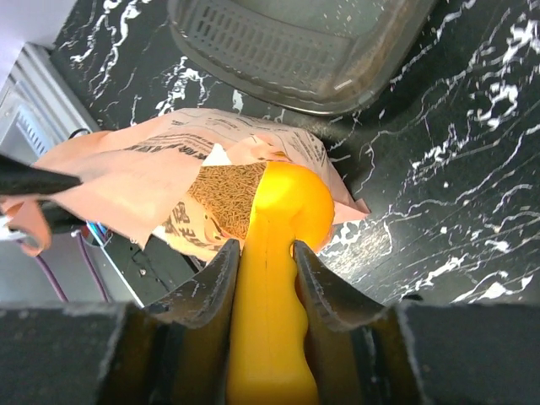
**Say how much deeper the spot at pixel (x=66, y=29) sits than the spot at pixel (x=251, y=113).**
~4.1 inches

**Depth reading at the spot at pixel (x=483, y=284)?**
~13.7 inches

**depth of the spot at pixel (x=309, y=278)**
~3.9 inches

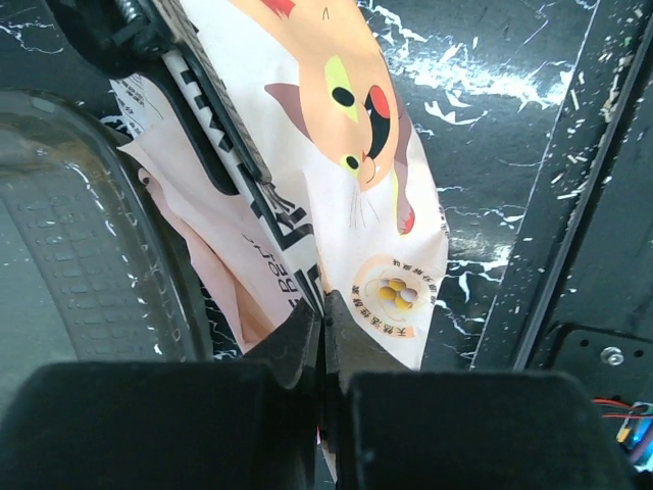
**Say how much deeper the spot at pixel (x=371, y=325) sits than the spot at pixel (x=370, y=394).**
~4.9 inches

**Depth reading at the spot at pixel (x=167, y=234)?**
~9.2 inches

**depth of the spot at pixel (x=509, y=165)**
~10.4 inches

